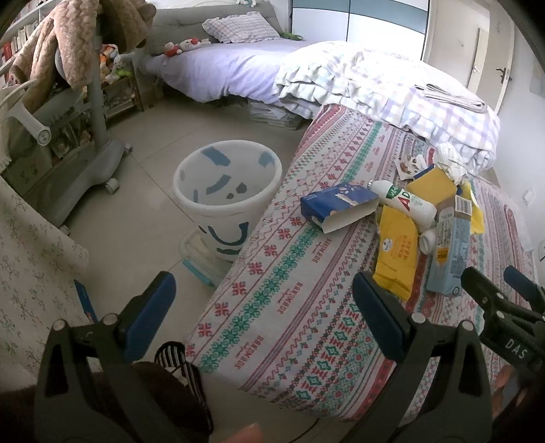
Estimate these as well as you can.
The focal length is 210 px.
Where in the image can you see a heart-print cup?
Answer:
I don't see any heart-print cup in this image.
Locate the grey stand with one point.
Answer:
(97, 107)
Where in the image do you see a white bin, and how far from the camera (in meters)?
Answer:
(227, 191), 0.48 metres
